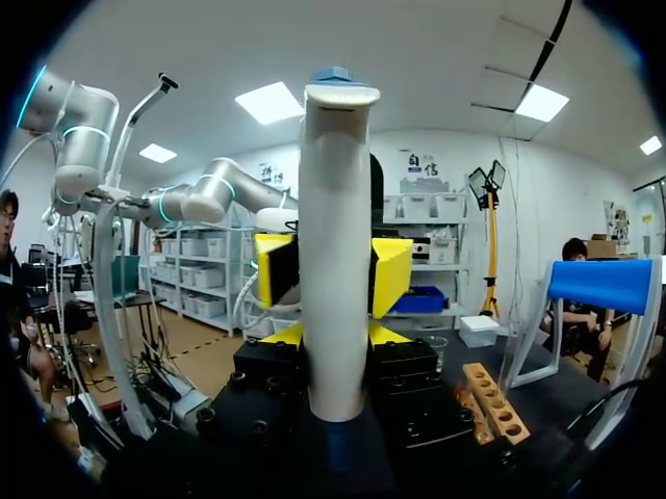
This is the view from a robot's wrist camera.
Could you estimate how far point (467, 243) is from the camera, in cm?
180.4 cm
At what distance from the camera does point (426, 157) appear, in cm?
236.8 cm
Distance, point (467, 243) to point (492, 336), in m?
1.529 m
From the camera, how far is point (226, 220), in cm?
240.8 cm
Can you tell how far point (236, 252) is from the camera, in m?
2.551 m
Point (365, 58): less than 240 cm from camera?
Yes
